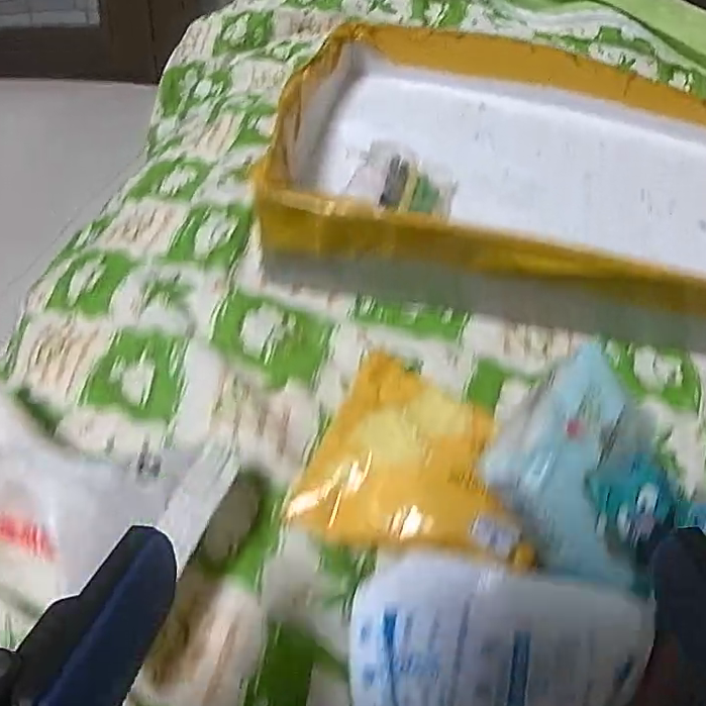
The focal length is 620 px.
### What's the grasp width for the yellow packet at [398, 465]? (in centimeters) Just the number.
7

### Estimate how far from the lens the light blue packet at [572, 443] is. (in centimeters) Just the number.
16

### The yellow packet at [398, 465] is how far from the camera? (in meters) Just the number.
0.17

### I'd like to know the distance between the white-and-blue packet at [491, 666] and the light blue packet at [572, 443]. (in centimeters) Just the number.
6

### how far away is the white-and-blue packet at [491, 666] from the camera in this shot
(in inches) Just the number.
5

